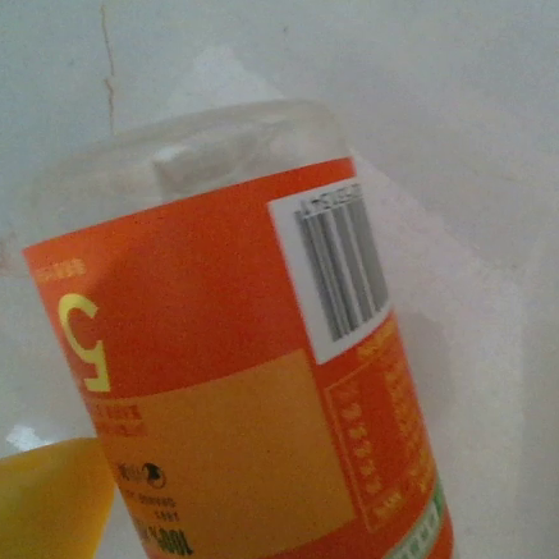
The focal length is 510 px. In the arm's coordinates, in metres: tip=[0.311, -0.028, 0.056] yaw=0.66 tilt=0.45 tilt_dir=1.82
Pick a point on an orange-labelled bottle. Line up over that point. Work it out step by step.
Orange-labelled bottle: at (247, 379)
Spot straight below the gripper: (345, 462)
Offset right in the image: about -0.017 m
Offset up in the image: about 0.022 m
Image right, in the arm's axes = (cos(yaw), sin(yaw)) = (cos(0.66), sin(0.66)) = (0.790, 0.613)
Image up, in the arm's axes = (-sin(yaw), cos(yaw)) = (-0.613, 0.790)
Move = offset right * image right + offset up * image up = -0.017 * (0.790, 0.613) + 0.022 * (-0.613, 0.790) = (-0.027, 0.007) m
Target = tip + move = (0.311, -0.028) + (-0.027, 0.007) = (0.284, -0.021) m
Length of the move = sqrt((-0.027)^2 + 0.007^2) = 0.028 m
Already lined up (within 0.02 m)? 0.028 >= 0.02, so no
